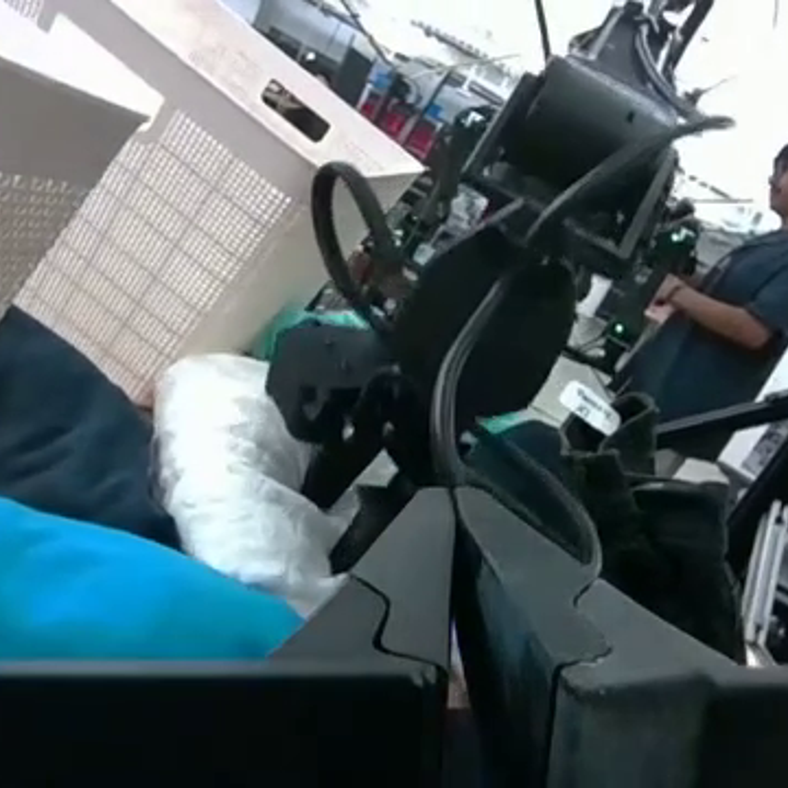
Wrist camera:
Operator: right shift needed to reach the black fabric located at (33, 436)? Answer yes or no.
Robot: No
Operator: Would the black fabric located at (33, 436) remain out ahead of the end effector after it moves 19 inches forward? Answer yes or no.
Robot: No
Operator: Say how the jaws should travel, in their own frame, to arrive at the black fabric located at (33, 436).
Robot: 7.2 inches left, 3.0 inches down, 8.4 inches forward
